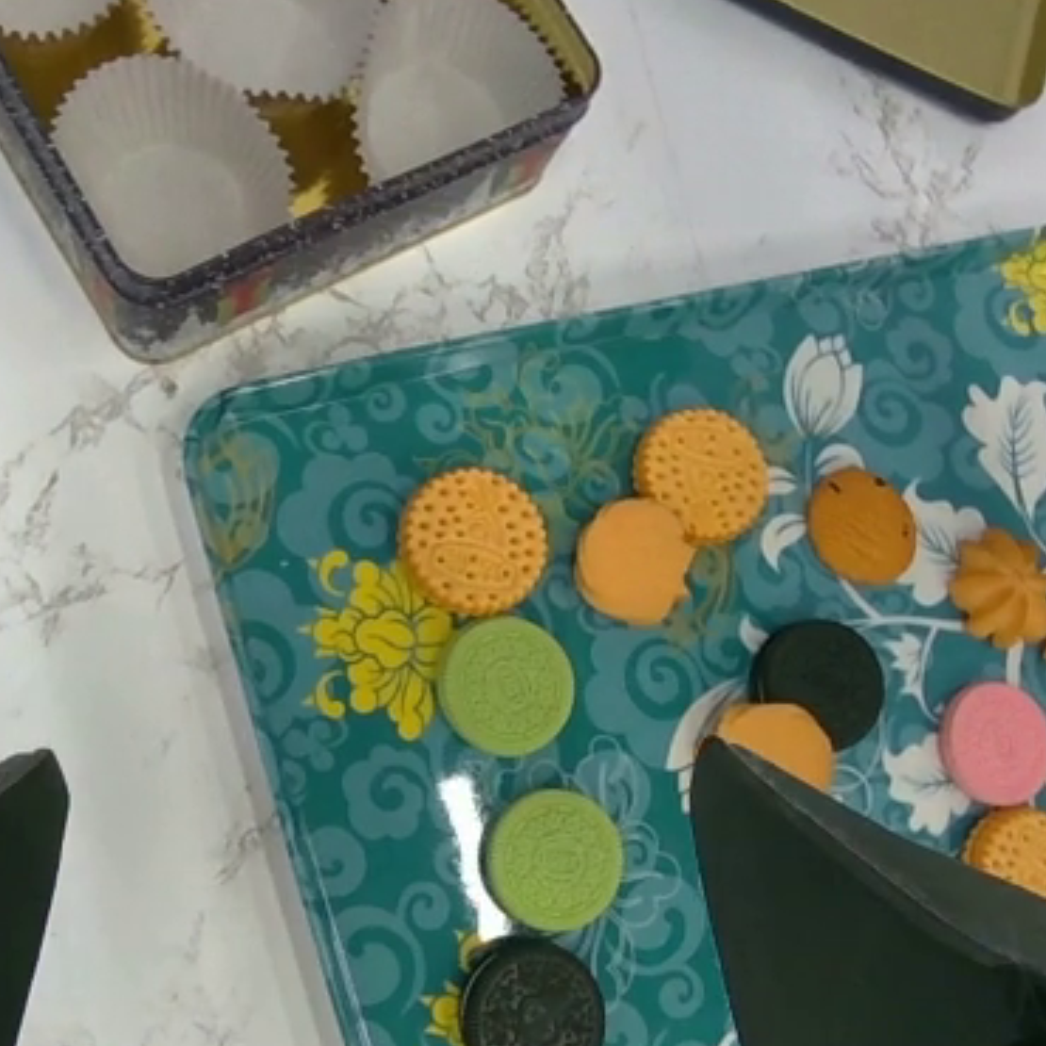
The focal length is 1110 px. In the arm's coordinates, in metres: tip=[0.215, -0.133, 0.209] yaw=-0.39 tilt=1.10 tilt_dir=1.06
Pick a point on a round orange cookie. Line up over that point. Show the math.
Round orange cookie: pixel (470, 530)
Where the gripper would land: (232, 829)
Error right in the image ≈ 0.072 m
Error up in the image ≈ 0.093 m
Image right, in the arm's axes = (cos(yaw), sin(yaw)) = (cos(-0.39), sin(-0.39)) = (0.925, -0.380)
Image up, in the arm's axes = (-sin(yaw), cos(yaw)) = (0.380, 0.925)
Move = error right * image right + error up * image up = 0.072 * (0.925, -0.380) + 0.093 * (0.380, 0.925) = (0.102, 0.059) m
Goal = tip + move = (0.215, -0.133) + (0.102, 0.059) = (0.317, -0.074) m
Distance to move = sqrt(0.102^2 + 0.059^2) = 0.118 m
Lined up before the move (within 0.02 m)? 0.118 >= 0.02, so no
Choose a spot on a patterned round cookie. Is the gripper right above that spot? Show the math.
Patterned round cookie: pixel (1024, 846)
Where the gripper would land: (232, 829)
Error right in the image ≈ 0.273 m
Error up in the image ≈ -0.008 m
Image right, in the arm's axes = (cos(yaw), sin(yaw)) = (cos(-0.39), sin(-0.39)) = (0.925, -0.380)
Image up, in the arm's axes = (-sin(yaw), cos(yaw)) = (0.380, 0.925)
Move = error right * image right + error up * image up = 0.273 * (0.925, -0.380) + (-0.008) * (0.380, 0.925) = (0.249, -0.111) m
Goal = tip + move = (0.215, -0.133) + (0.249, -0.111) = (0.464, -0.244) m
Distance to move = sqrt(0.249^2 + (-0.111)^2) = 0.273 m
Lined up (within 0.02 m)? 0.273 >= 0.02, so no
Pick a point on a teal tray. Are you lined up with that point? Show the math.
Teal tray: pixel (962, 368)
Where the gripper would land: (232, 829)
Error right in the image ≈ 0.274 m
Error up in the image ≈ 0.173 m
Image right, in the arm's axes = (cos(yaw), sin(yaw)) = (cos(-0.39), sin(-0.39)) = (0.925, -0.380)
Image up, in the arm's axes = (-sin(yaw), cos(yaw)) = (0.380, 0.925)
Move = error right * image right + error up * image up = 0.274 * (0.925, -0.380) + 0.173 * (0.380, 0.925) = (0.319, 0.056) m
Goal = tip + move = (0.215, -0.133) + (0.319, 0.056) = (0.534, -0.077) m
Distance to move = sqrt(0.319^2 + 0.056^2) = 0.324 m
Lined up (within 0.02 m)? 0.324 >= 0.02, so no
